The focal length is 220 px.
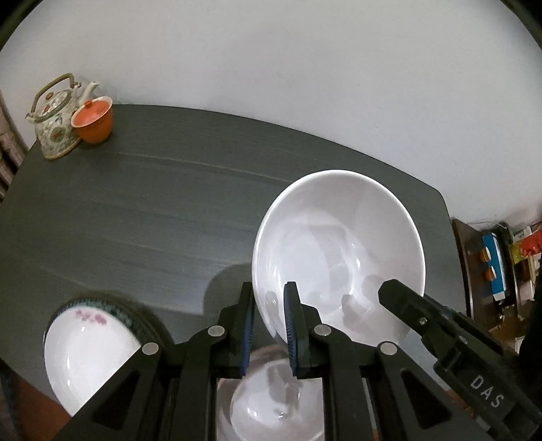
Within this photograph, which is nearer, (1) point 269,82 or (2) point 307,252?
(2) point 307,252

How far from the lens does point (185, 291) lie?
0.24 metres

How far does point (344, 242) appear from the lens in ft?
0.52

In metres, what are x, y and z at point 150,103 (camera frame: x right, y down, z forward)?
(-0.245, -0.244, 0.352)

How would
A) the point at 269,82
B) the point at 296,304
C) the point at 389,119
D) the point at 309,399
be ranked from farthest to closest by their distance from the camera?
the point at 389,119 → the point at 269,82 → the point at 309,399 → the point at 296,304

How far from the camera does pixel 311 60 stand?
0.29 meters

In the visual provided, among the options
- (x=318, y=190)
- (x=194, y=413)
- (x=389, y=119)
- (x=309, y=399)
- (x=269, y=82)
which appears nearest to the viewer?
(x=194, y=413)

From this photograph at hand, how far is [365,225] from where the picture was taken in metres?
0.15

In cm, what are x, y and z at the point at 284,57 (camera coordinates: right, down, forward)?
(2.1, -26.9, 28.5)

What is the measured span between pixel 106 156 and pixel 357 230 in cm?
39.4

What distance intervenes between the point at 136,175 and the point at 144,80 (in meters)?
0.20

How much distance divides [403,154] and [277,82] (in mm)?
346

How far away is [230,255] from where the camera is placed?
28.2cm

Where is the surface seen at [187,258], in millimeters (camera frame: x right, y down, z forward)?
(-107, 48, 262)

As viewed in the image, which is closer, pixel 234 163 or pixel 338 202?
pixel 338 202

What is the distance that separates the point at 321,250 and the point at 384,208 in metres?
0.06

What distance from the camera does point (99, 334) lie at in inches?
6.82

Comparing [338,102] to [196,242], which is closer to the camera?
[196,242]

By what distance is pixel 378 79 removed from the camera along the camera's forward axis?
29.6cm

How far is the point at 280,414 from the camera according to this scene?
0.620 feet

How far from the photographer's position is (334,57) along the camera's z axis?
27.6 centimetres

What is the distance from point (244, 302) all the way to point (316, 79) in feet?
1.23

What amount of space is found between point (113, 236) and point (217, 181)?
0.583 ft
